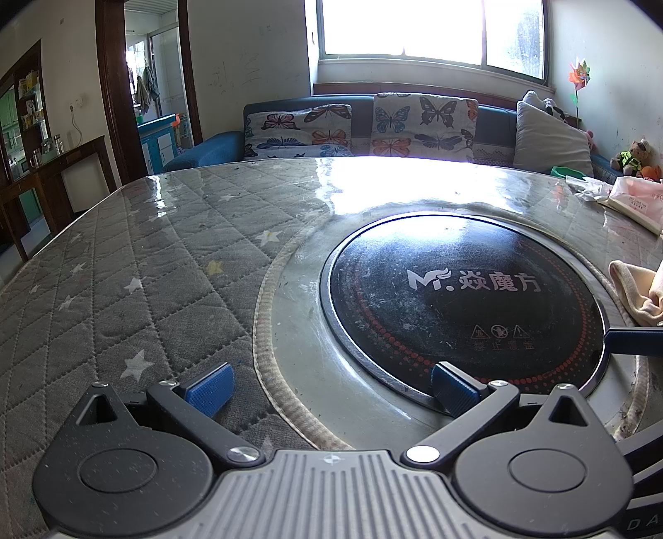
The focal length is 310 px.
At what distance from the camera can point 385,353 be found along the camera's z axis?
17.3 centimetres

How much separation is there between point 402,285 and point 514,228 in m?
0.172

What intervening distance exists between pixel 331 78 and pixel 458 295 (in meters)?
2.455

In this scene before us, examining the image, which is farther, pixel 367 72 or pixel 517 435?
pixel 367 72

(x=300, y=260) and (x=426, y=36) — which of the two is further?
(x=426, y=36)

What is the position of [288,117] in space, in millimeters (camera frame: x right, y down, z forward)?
(-257, -984, 1539)

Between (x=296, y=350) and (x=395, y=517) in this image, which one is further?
(x=296, y=350)

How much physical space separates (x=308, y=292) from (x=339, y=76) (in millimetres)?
2451

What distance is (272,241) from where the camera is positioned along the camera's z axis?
275mm

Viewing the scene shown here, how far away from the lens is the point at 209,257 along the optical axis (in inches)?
10.22

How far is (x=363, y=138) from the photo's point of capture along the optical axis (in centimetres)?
163.1

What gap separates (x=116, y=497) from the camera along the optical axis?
0.035 metres

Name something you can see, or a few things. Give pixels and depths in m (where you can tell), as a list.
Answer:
- sofa [361,129]: 1.611 m
- black hob [464,307]: 0.200 m
- pink pack [638,203]
- cloth [636,290]
- desk [124,265]: 0.262 m

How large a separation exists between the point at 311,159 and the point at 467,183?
0.262 meters

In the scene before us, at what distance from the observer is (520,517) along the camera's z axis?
33 millimetres

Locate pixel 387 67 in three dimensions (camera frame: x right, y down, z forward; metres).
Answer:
(0.421, -1.752, 1.936)

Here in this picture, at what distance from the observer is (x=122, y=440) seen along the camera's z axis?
0.051 metres

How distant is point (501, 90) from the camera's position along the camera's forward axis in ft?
6.233
